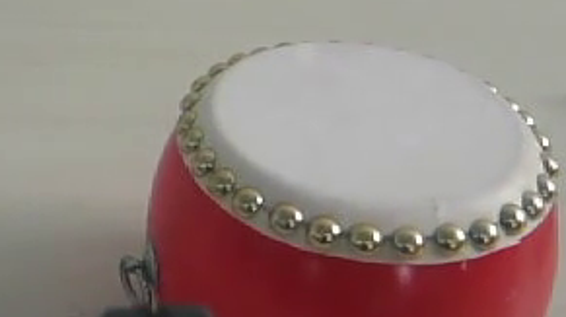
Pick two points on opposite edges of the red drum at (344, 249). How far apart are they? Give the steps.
Physical size ≈ 13.0 cm
Opposite edges: (148, 221), (552, 279)
Size in pixels = √((552 - 148)² + (279 - 221)²) = 408 px
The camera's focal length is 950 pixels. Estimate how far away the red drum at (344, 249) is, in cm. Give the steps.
Depth = focal length × physical size / size in pixels = 950 × 13.0 / 408 = 30.3 cm
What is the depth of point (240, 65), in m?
0.34
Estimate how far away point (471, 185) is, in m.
0.29
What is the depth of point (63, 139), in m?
0.49
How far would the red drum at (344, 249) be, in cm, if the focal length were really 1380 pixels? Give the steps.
Depth = focal length × physical size / size in pixels = 1380 × 13.0 / 408 = 44.0 cm
